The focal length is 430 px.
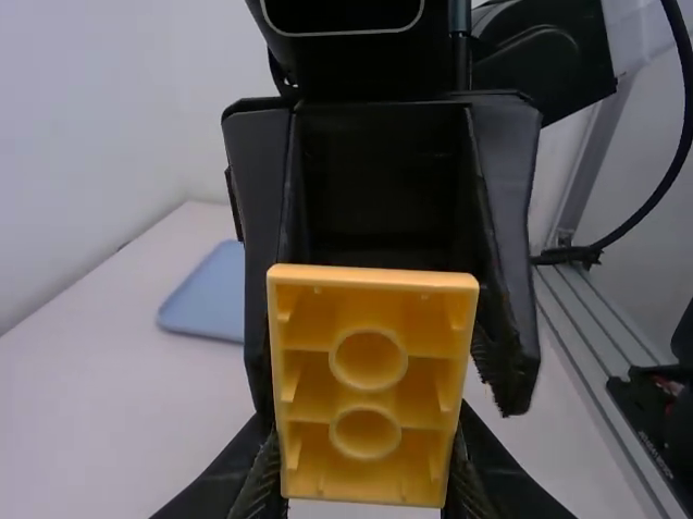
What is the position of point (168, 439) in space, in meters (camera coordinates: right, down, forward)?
(-0.161, 0.162, 0.383)

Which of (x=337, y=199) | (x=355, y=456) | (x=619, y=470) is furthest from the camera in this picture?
(x=619, y=470)

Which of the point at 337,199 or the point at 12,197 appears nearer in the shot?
the point at 337,199

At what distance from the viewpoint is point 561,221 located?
0.802 m

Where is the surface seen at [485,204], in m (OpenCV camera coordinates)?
(0.029, -0.012, 0.089)

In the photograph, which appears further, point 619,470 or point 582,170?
point 582,170

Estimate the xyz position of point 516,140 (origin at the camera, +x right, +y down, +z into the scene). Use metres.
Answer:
(0.041, -0.029, 0.102)

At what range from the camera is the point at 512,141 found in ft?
0.332

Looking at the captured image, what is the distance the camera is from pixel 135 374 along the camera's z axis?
1.469 ft

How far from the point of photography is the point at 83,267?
63.2 centimetres

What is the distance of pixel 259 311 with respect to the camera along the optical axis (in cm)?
8.0

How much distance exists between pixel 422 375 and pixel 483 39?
168 millimetres

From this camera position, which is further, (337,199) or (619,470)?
(619,470)

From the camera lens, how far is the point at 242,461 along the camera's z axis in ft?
0.209

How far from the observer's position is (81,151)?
591 millimetres

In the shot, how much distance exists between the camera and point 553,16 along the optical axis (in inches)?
7.16

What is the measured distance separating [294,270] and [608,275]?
3.067 feet

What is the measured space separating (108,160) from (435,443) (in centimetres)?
71.4

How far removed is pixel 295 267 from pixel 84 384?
1.510ft

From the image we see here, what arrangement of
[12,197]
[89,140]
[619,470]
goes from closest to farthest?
[619,470] → [12,197] → [89,140]

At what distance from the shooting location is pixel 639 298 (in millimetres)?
810

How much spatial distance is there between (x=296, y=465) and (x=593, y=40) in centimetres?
21.1

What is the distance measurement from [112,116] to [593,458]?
76.8cm
